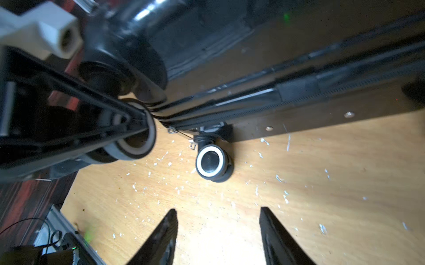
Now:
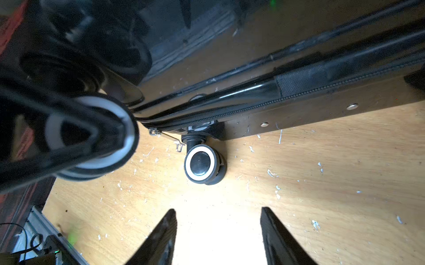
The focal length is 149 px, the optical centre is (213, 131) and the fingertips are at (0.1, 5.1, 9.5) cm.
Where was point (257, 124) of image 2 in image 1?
[263, 128]
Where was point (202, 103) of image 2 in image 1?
[214, 105]
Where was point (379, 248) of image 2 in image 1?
[385, 253]
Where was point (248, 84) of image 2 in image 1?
[253, 90]
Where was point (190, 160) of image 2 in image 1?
[201, 158]
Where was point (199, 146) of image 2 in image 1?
[209, 146]
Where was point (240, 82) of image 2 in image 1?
[247, 88]
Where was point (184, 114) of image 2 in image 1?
[198, 115]
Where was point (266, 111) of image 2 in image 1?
[269, 115]
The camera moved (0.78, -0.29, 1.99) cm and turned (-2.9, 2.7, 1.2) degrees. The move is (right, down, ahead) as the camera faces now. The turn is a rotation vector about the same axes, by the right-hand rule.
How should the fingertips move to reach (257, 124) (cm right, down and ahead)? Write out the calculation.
Same point in image 1: (263, 128)
Lens distortion: small
Without the rotation = (263, 128) rotated by (2.9, -2.7, -1.2) degrees = (255, 120)
Shift in y = 120 - 124 = -4 px, too small to triangulate
Depth by eye ~ 19.7 cm
Right of the camera ~ 5.9 cm
Down from the camera ~ -0.8 cm
From the fingertips = (right, down, depth) - fingertips = (5.9, -0.8, 19.7) - (0.1, 5.1, 9.5) = (5.8, -5.9, 10.2) cm
Between the fingers? no
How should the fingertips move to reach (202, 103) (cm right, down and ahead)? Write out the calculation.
Same point in image 1: (214, 105)
Lens distortion: small
Without the rotation = (214, 105) rotated by (2.9, -2.7, -1.2) degrees = (206, 97)
Shift in y = 97 - 103 = -6 px, too small to triangulate
Depth by eye ~ 14.1 cm
Right of the camera ~ -1.0 cm
Down from the camera ~ -2.5 cm
From the fingertips = (right, down, depth) - fingertips = (-1.0, -2.5, 14.1) - (0.1, 5.1, 9.5) = (-1.1, -7.6, 4.6) cm
Between the fingers? no
